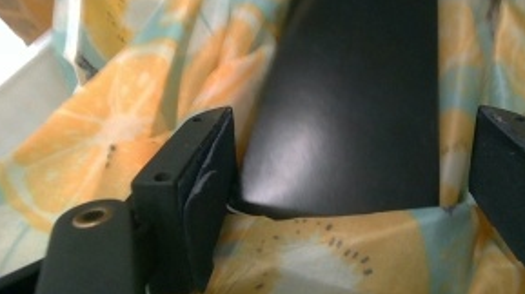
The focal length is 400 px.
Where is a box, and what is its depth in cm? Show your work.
Location: (358, 73)
Endpoints: (277, 54), (436, 54)
Span in pixels = 436 - 277 = 159 px
Real span ≈ 4.3 cm
Depth = focal length * real span / span in pixels = 400 * 4.3 / 159 = 10.8 cm
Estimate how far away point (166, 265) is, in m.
0.071
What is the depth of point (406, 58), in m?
0.103
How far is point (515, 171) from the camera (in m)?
0.080
